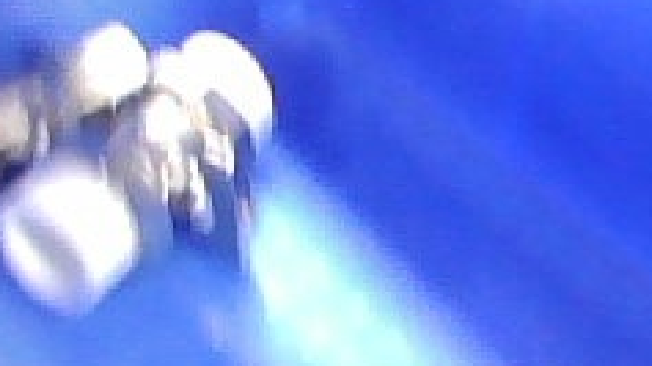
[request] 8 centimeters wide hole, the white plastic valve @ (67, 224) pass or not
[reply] Yep.
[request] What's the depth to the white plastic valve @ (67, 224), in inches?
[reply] 16.4 inches.
